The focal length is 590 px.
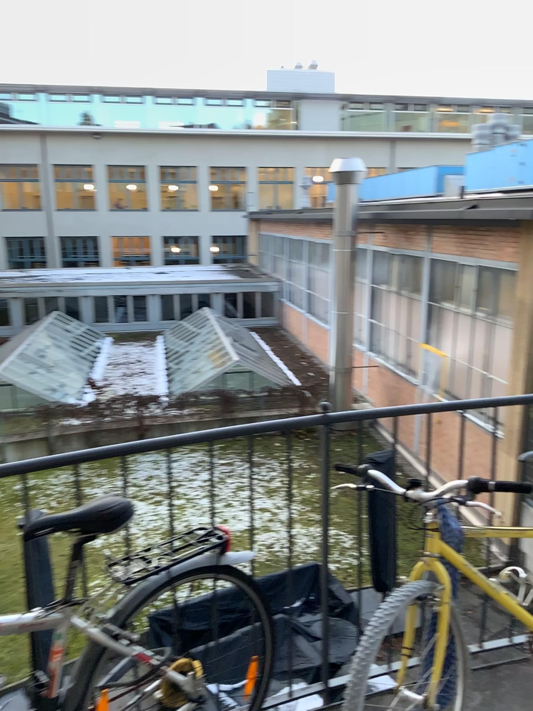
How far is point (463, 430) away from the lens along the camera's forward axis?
201 cm

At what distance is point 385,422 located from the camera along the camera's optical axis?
193 cm

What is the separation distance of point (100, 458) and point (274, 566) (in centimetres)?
68

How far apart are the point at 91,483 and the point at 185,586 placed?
0.41 m

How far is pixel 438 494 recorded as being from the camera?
1681 mm

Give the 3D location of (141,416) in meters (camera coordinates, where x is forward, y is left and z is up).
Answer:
(1.67, 0.35, -0.20)

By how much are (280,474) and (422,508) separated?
1.45 ft

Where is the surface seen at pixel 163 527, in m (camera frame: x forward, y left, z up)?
(1.69, 0.29, -0.52)

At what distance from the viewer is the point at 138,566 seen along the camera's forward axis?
161 cm

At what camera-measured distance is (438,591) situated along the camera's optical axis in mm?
1791

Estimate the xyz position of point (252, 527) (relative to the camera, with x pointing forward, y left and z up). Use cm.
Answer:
(182, 4, -56)

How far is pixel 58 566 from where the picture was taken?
4.70 feet

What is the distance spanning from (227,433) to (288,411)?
0.69 ft

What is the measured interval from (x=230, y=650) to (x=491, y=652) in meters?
1.05

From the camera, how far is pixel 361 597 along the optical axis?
6.50 feet

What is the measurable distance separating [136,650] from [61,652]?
20 cm

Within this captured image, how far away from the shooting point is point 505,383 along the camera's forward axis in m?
2.02

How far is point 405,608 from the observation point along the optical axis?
5.71 feet
